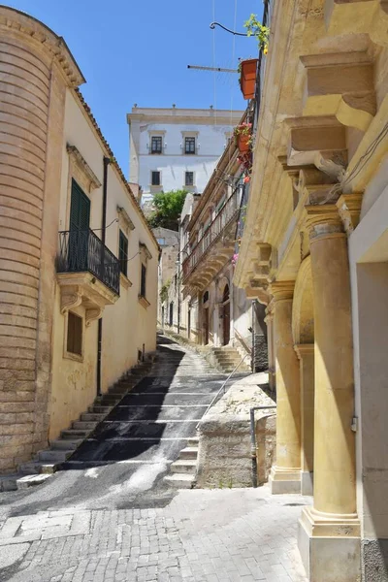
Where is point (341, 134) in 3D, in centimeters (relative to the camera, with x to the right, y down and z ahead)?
(127, -134, 499)

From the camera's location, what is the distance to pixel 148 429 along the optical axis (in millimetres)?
12039

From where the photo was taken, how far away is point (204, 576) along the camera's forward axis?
196 inches

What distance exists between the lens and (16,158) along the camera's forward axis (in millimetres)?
10727

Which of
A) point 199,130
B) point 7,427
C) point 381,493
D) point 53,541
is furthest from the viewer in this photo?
point 199,130

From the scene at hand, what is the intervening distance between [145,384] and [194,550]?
37.3ft

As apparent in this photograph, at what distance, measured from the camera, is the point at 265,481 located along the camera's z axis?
27.9 ft

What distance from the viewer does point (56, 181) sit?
1182cm

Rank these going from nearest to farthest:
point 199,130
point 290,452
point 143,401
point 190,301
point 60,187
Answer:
point 290,452 → point 60,187 → point 143,401 → point 190,301 → point 199,130

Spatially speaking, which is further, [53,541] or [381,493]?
[53,541]

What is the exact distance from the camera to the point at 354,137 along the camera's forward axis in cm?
480

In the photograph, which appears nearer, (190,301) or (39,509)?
(39,509)

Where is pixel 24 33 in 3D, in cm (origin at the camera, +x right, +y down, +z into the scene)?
(-320, -487, 1101)

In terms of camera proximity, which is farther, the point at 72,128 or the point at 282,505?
the point at 72,128

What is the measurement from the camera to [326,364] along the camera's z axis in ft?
16.0

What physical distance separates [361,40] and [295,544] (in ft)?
14.1

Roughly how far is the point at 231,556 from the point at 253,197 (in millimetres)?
4123

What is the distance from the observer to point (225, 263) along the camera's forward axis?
23516 millimetres

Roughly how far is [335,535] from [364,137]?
10.0ft

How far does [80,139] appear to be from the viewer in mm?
13625

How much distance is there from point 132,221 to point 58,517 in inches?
519

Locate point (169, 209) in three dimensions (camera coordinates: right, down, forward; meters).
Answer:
(-2.01, -6.66, 47.31)

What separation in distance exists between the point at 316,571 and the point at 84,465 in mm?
6456
